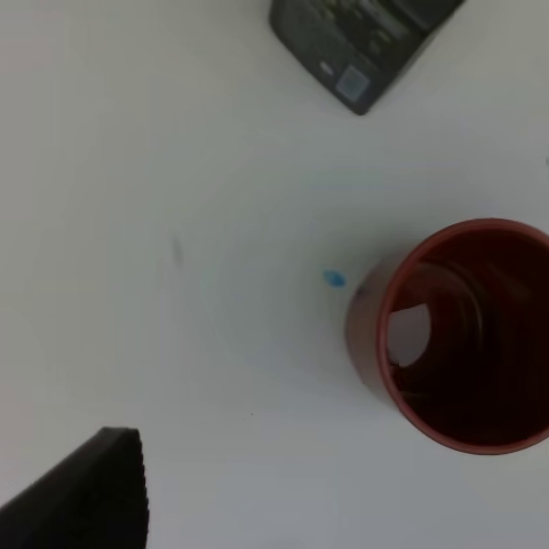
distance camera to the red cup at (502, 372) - 29cm
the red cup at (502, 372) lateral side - right
